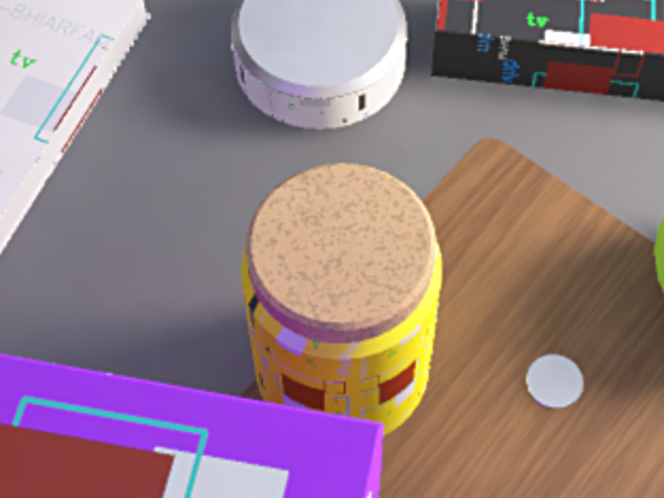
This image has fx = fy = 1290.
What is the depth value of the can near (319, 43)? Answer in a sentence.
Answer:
The can near (319, 43) lies at roughly 24.1 inches from the camera.
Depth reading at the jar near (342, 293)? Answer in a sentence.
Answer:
Looking through the camera, the jar near (342, 293) is about 18.0 inches away.
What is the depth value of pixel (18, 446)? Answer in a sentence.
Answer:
The distance between the lens and pixel (18, 446) is 10.4 inches.
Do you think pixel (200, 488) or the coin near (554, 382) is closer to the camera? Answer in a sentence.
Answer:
Of the two, pixel (200, 488) and the coin near (554, 382), the one nearest the camera is pixel (200, 488).
